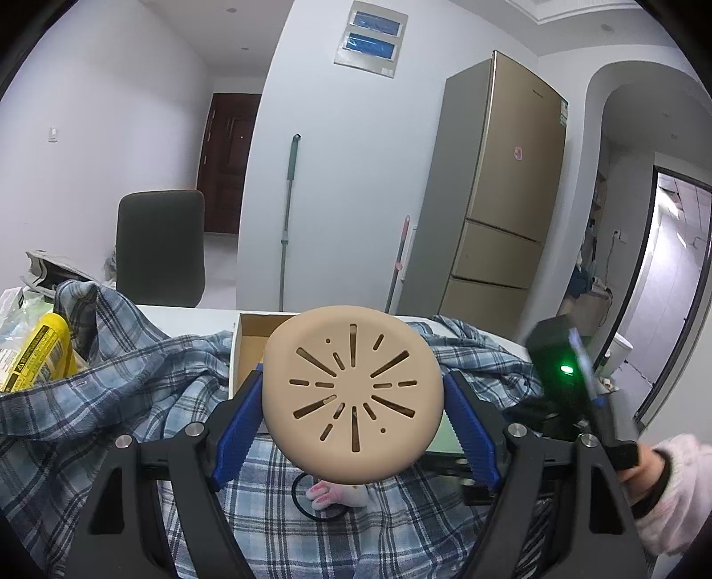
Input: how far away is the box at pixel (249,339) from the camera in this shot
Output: ~391 millimeters.
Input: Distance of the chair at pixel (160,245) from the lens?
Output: ~816 millimeters.
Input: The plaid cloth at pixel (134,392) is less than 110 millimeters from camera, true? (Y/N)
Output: N.
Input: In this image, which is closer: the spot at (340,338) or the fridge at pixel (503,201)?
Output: The spot at (340,338).
